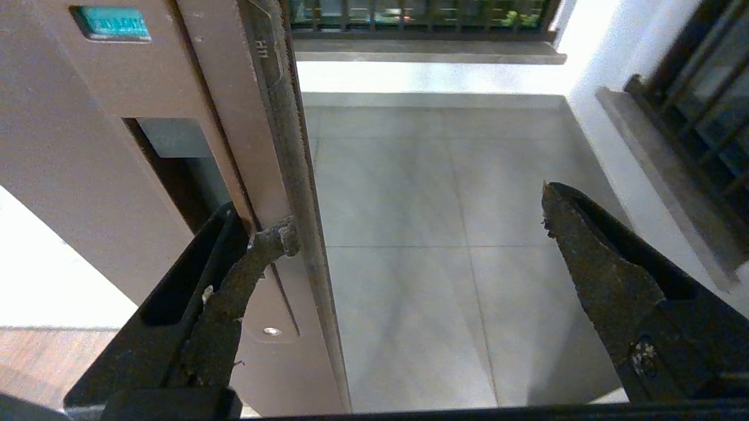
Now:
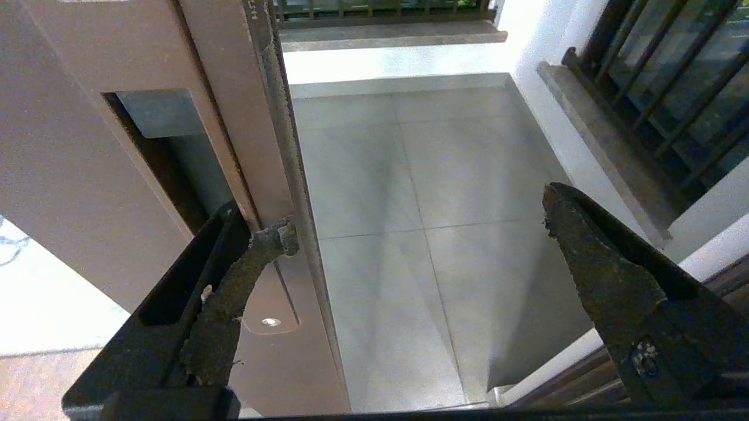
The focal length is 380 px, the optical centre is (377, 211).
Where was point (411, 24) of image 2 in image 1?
[468, 41]
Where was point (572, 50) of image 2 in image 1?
[636, 77]
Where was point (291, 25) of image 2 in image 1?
[350, 36]
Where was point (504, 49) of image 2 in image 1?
[562, 71]
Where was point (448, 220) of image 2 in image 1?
[493, 240]
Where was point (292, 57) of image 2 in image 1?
[349, 66]
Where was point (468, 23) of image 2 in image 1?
[527, 43]
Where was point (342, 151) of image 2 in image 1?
[390, 162]
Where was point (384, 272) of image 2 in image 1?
[425, 286]
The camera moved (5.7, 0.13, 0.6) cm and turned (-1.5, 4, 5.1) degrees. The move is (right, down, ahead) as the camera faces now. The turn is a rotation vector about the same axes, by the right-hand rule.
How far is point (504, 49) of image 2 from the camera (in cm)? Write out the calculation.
In image 1: (562, 71)
Lens distortion: small
With the camera's turn undone = (562, 71) rotated by (1.5, -4, -5.1) degrees = (519, 49)
Shift in x = 519 − 504 = 15 px
Pixels from centre = 519 − 377 = 142 px
Depth = (focal length × move right − pixels from centre × move ahead) ÷ shift = (380 × 5.7 − 142 × 0.6) ÷ 15 = (2166 − 85.2) ÷ 15 = 2080.8 ÷ 15 = 138.7 cm
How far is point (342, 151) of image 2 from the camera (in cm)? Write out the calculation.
In image 1: (390, 162)
Lens distortion: small
With the camera's turn undone = (390, 162) rotated by (1.5, -4, -5.1) degrees = (359, 152)
Shift in x = 359 − 342 = 17 px
Pixels from centre = 359 − 377 = -18 px
Depth = (focal length × move right − pixels from centre × move ahead) ÷ shift = (380 × 5.7 − (-18) × 0.6) ÷ 17 = (2166 − (-10.8)) ÷ 17 = 2176.8 ÷ 17 = 128.0 cm
